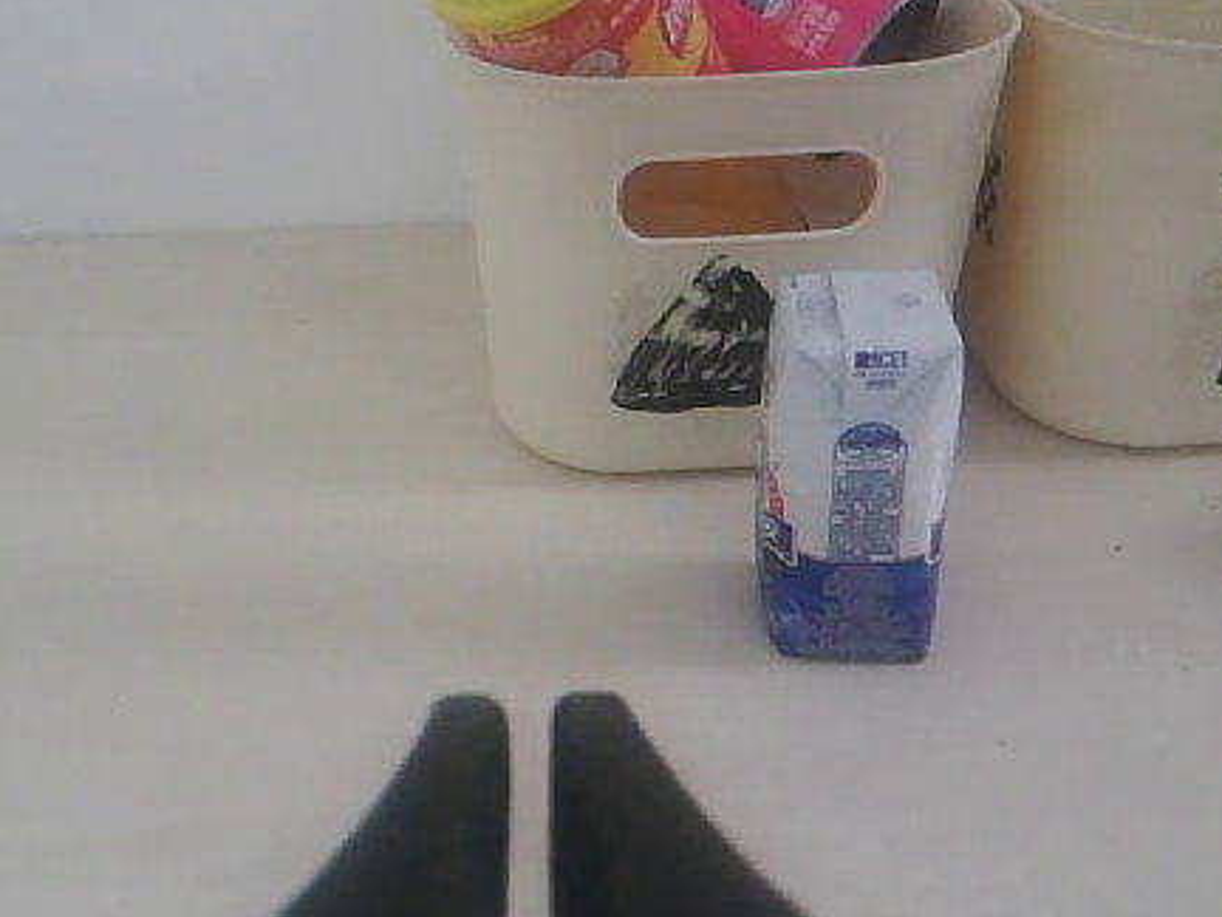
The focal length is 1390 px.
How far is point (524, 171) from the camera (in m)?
0.423
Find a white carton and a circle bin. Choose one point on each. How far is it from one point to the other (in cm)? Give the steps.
White carton: pixel (864, 349), depth ≈ 34.6 cm
Circle bin: pixel (626, 324), depth ≈ 44.5 cm
Offset across the image ≈ 5.5 cm
Depth offset = 44.5 − 34.6 = 9.9 cm
Total distance = √(offset across the image² + depth offset²) = √(5.5² + 9.9²) = 11.3 cm
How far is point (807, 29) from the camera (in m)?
0.477
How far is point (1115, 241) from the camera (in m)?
0.440
